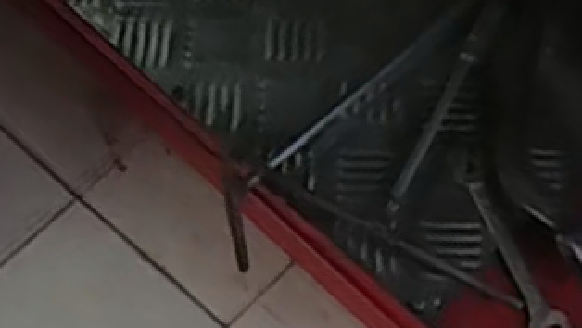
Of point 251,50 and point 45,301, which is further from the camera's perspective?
point 45,301

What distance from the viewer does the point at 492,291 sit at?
1.908 feet

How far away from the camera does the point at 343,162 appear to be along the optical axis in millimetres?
624

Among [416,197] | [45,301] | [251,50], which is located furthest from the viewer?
[45,301]

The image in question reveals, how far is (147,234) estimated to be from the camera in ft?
3.176

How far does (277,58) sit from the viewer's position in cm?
67.0

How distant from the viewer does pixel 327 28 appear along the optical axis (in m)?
0.677

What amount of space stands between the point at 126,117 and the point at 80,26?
330 mm

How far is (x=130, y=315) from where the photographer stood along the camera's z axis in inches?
36.45

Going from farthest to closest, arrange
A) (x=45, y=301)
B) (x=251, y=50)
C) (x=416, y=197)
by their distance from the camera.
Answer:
(x=45, y=301), (x=251, y=50), (x=416, y=197)

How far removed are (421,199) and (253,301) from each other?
36.1cm

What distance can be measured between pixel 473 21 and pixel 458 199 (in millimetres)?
125

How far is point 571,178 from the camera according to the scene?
24.57 inches

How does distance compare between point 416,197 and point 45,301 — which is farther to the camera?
point 45,301

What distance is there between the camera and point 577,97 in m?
0.653

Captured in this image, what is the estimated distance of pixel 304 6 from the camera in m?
0.687

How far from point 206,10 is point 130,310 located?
1.121ft

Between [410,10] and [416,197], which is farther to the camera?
[410,10]

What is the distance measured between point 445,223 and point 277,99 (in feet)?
0.434

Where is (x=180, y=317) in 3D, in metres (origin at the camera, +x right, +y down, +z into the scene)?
(-0.097, 0.136, 0.923)

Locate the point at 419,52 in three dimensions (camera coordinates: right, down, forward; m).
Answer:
(0.081, -0.069, 0.662)

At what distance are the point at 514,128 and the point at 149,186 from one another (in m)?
0.475

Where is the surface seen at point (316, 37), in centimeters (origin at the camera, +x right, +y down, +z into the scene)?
(1.6, -7.9, 67.4)
